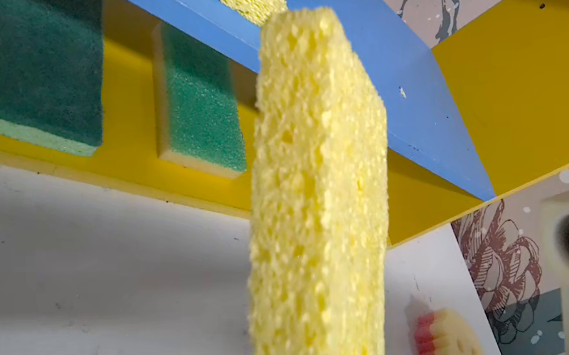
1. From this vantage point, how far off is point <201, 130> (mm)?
329mm
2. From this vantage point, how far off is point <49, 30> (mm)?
265mm
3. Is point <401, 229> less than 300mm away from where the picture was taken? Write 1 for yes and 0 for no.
0
